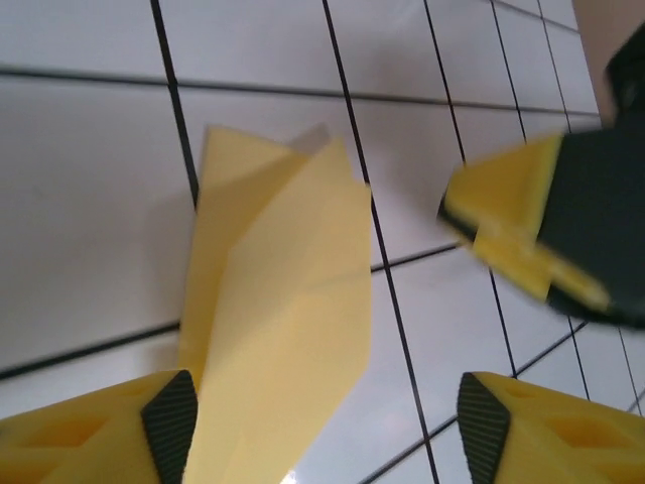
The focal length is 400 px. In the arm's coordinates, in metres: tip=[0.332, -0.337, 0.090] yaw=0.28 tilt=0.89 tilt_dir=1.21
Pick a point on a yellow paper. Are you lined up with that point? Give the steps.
Yellow paper: at (276, 323)
Where the gripper would land if lowered straight down: (201, 364)
Error right in the picture ≈ 0.034 m
Error up in the picture ≈ 0.016 m
Picture right, in the arm's axes = (cos(yaw), sin(yaw)) = (cos(0.28), sin(0.28)) = (0.961, 0.276)
Picture up, in the arm's axes = (-sin(yaw), cos(yaw)) = (-0.276, 0.961)
Move = error right × picture right + error up × picture up = 0.034 × (0.961, 0.276) + 0.016 × (-0.276, 0.961) = (0.028, 0.025) m
Goal = tip + move = (0.332, -0.337) + (0.028, 0.025) = (0.360, -0.312) m
Length of the move = √(0.028² + 0.025²) = 0.038 m
Lined up (within 0.02 m)? 0.038 ≥ 0.02, so no
